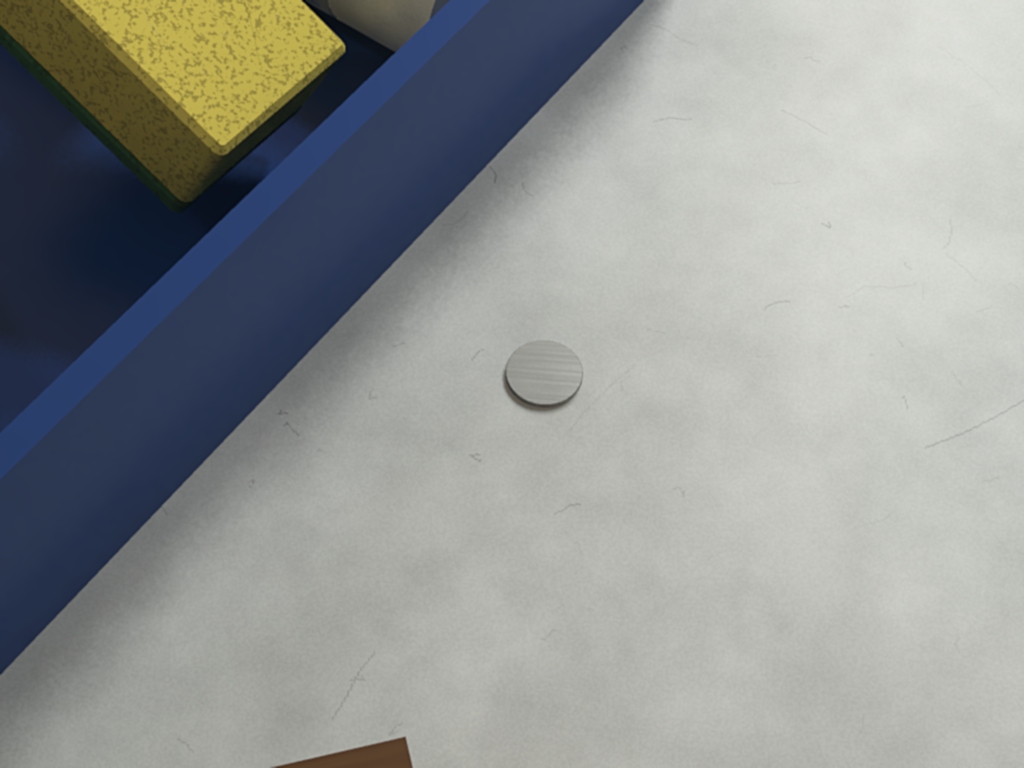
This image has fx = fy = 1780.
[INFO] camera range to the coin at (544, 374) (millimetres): 531
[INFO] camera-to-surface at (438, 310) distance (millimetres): 545
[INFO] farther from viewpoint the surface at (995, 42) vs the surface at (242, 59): surface at (995, 42)
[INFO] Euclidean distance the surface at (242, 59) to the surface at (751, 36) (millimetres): 190
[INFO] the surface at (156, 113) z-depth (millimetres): 498
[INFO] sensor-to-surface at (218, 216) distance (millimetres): 558
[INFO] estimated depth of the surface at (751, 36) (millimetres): 610
